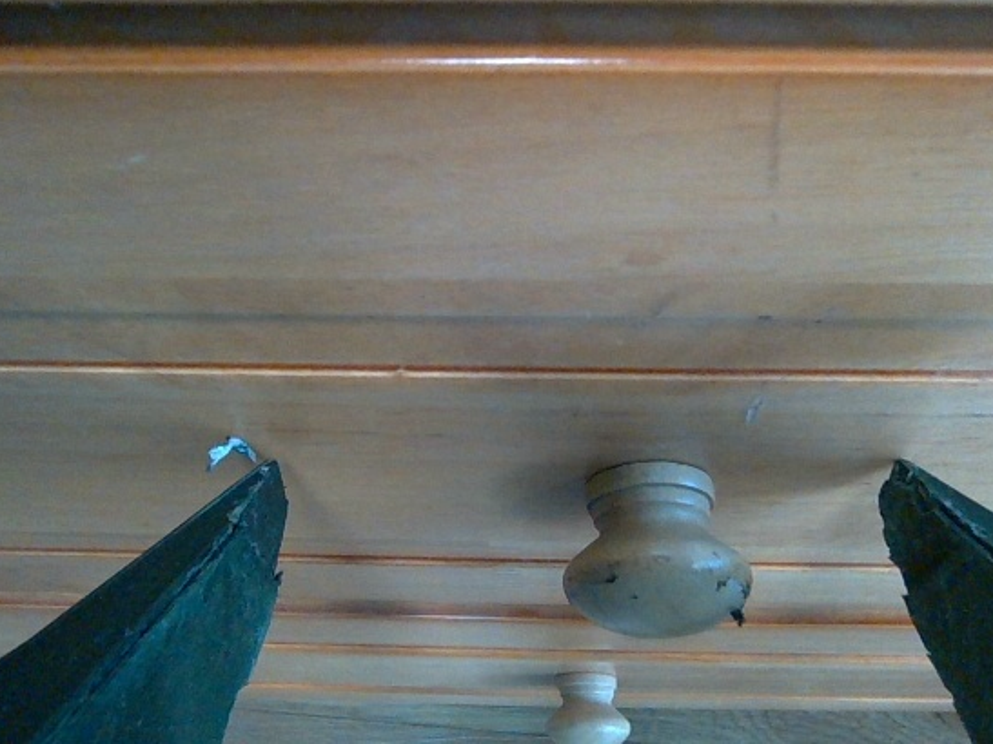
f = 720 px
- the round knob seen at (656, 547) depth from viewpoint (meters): 0.091
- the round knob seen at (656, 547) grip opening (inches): 0.8
